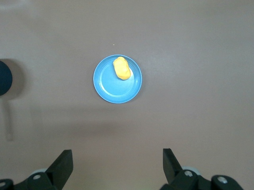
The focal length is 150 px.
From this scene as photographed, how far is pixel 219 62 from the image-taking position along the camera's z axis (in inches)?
25.08

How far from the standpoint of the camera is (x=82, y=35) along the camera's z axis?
633 millimetres

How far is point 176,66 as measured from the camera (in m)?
0.640

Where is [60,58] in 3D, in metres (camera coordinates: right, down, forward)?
(-0.281, -0.157, 0.641)

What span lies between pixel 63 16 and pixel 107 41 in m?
0.208

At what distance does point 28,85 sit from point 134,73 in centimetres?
45.3

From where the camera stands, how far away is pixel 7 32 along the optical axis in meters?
0.632

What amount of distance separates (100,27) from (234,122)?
0.700 metres

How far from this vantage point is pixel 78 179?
68.4 centimetres

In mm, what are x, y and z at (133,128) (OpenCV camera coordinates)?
(22, 142, 663)

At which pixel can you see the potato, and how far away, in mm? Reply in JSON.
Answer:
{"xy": [122, 68], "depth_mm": 593}

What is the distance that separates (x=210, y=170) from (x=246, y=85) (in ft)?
1.319

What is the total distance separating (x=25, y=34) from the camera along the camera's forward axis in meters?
0.633

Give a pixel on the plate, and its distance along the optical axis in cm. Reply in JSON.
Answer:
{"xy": [115, 89], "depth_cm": 64.0}

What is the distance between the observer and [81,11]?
624 millimetres

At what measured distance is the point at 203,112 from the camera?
0.655 metres

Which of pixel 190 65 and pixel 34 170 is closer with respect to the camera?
pixel 190 65
